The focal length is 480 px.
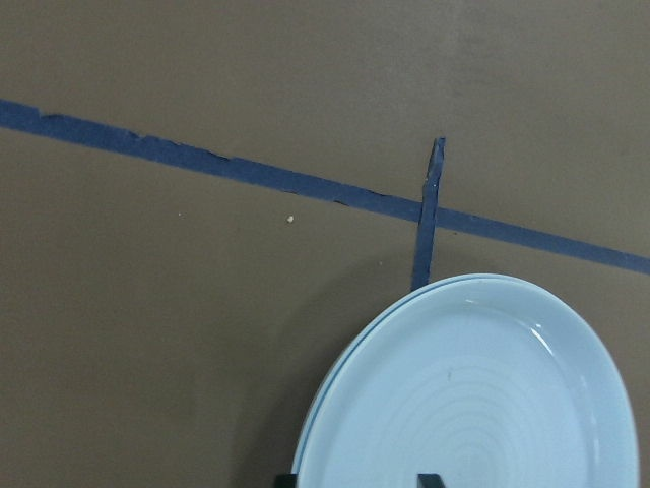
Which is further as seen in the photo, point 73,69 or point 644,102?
point 644,102

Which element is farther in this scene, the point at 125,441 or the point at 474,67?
the point at 474,67

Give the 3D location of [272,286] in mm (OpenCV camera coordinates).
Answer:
(-22, 14, 207)

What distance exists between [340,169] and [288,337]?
80 millimetres

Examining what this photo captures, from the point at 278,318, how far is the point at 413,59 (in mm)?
146

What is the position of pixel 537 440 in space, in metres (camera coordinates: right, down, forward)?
(0.109, 0.095, 0.243)

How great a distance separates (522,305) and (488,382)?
41 millimetres

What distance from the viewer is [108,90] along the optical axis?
186 millimetres

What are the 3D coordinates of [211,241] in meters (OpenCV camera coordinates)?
(-0.047, -0.005, 0.198)

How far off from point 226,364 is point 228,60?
12.9 cm

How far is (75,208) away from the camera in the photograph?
17.9cm

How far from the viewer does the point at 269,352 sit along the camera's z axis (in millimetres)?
205

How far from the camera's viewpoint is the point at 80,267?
17.9 cm

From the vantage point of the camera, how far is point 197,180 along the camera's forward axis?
0.647 ft

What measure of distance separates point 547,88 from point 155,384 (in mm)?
260

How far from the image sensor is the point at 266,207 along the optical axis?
0.682 feet

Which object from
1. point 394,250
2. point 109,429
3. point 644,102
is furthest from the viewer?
point 644,102

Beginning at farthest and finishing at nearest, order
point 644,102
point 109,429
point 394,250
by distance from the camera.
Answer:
point 644,102 > point 394,250 > point 109,429

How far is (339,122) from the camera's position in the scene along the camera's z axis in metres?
0.224

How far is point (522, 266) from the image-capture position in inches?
10.28

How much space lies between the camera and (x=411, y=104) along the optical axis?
239 millimetres

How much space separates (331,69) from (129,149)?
0.099m

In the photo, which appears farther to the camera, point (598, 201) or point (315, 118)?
point (598, 201)
